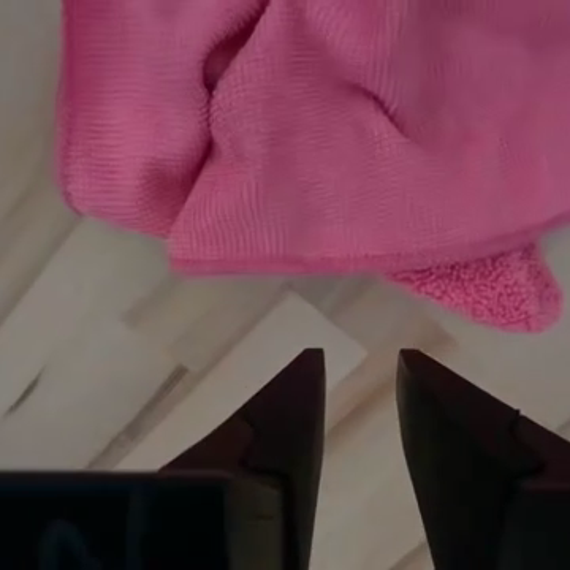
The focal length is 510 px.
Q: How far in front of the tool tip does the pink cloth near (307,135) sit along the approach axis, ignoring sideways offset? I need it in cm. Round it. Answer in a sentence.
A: The fingertips would draw even with the pink cloth after a forward move of 5 centimeters.
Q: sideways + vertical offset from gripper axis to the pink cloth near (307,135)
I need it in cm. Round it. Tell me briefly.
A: Move 1 centimeter to the left and 5 centimeters up.
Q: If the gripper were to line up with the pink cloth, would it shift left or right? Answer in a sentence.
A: With respect to the fingers, the pink cloth is located on the left.
